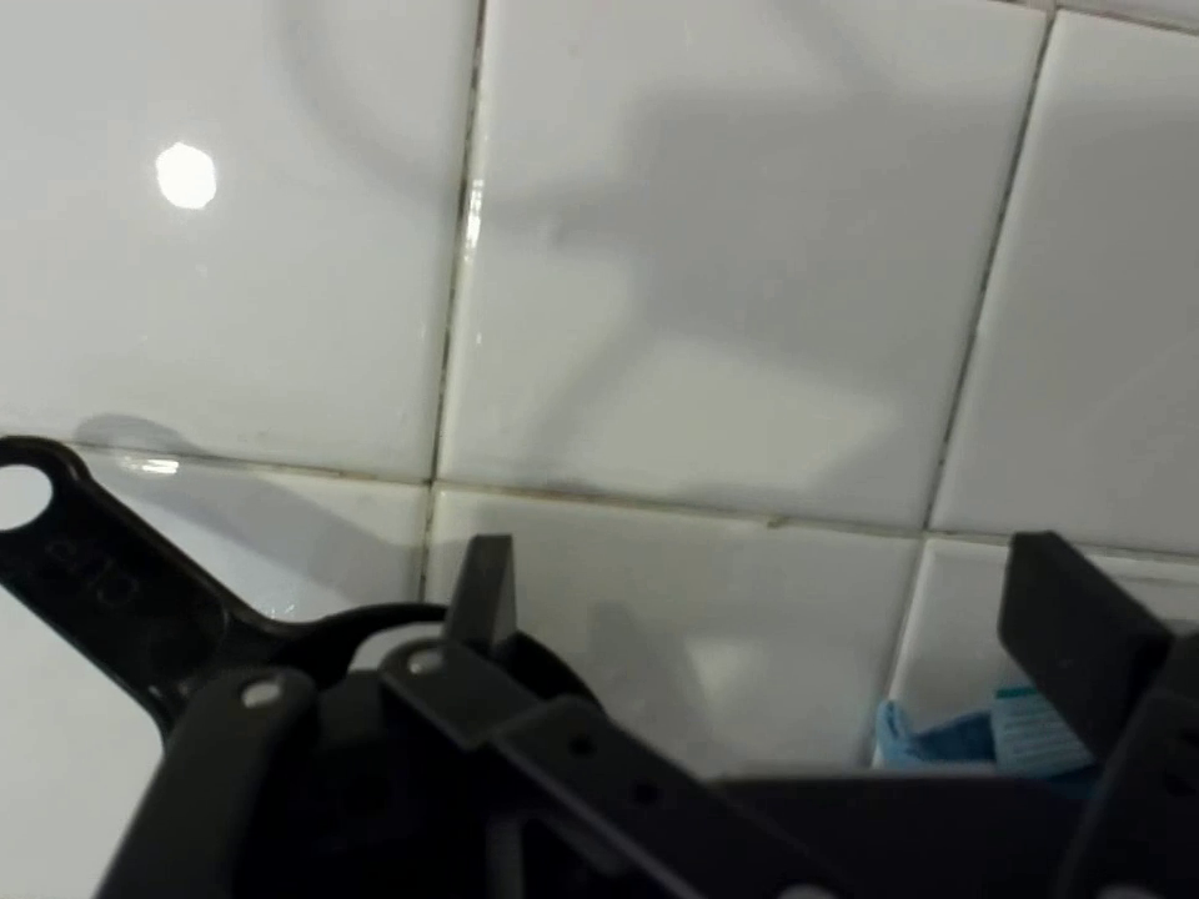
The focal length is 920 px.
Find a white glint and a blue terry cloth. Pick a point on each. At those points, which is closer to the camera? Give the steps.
White glint: pixel (184, 166), depth ~ 17.1 cm
Blue terry cloth: pixel (956, 744), depth ~ 21.7 cm
Compare the depths: 17.1 < 21.7
Closer to the camera: white glint
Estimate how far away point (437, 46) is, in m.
0.169
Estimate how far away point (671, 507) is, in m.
0.198
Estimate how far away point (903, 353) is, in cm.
19.5
